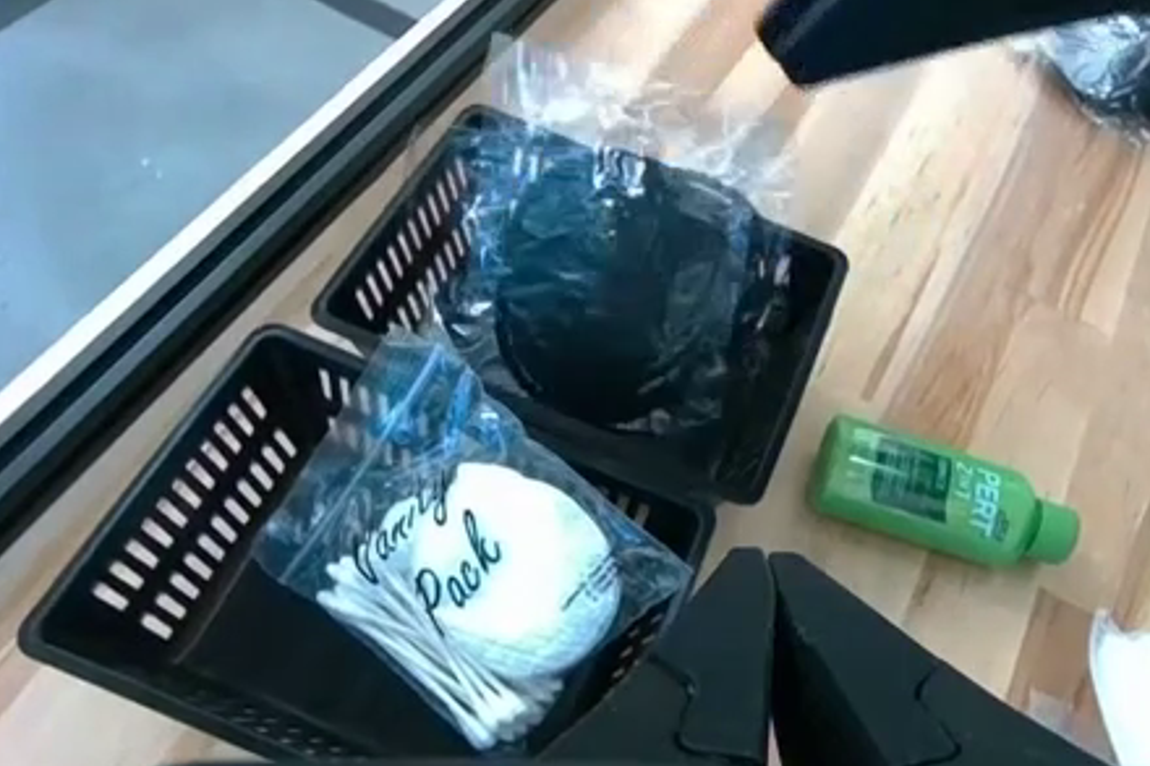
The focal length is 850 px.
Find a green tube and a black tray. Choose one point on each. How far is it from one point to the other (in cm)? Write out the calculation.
Green tube: pixel (897, 484), depth ≈ 30.8 cm
Black tray: pixel (165, 620), depth ≈ 25.4 cm
Offset across the image ≈ 23.8 cm
Depth offset = 30.8 − 25.4 = 5.4 cm
Total distance = √(offset across the image² + depth offset²) = √(23.8² + 5.4²) = 24.4 cm
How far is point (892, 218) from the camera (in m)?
0.402
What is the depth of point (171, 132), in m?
1.465
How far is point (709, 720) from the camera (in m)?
0.064
